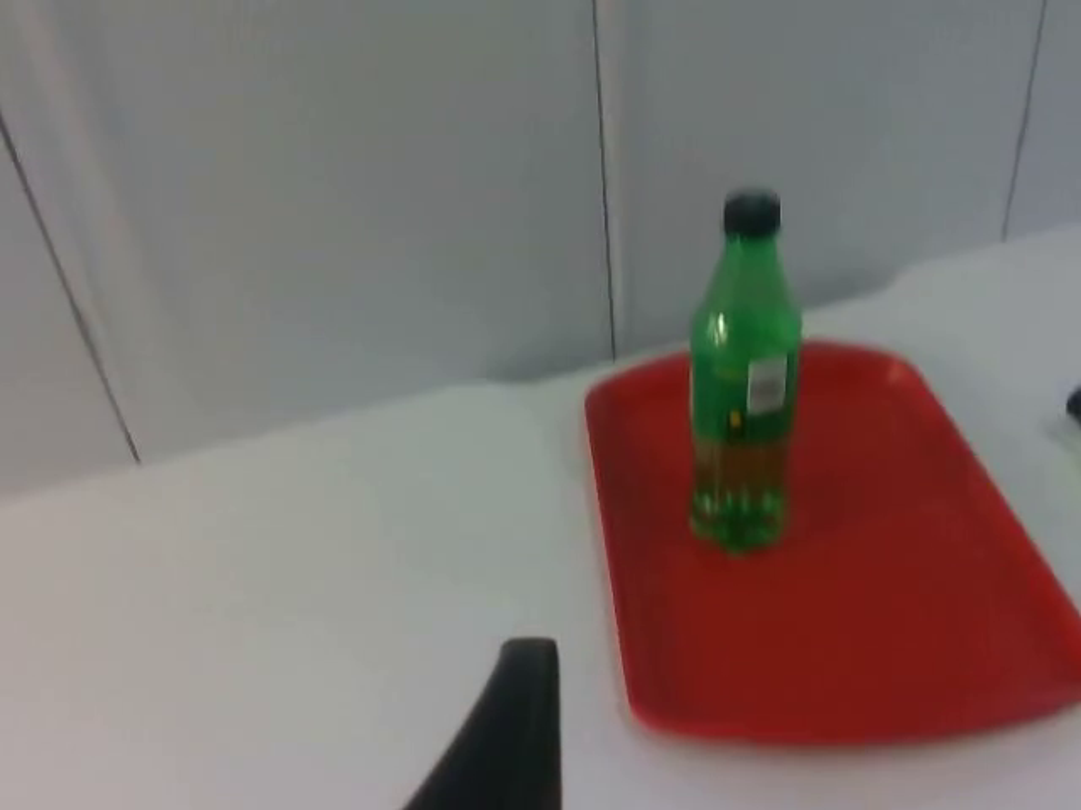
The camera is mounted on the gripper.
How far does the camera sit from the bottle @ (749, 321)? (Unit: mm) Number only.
562
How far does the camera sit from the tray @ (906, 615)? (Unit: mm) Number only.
604
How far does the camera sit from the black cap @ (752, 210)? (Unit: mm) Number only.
546
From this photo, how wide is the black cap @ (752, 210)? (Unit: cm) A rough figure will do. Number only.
3
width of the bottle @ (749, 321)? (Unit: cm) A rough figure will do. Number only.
6
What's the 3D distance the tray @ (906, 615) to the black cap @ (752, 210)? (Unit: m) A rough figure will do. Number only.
0.25
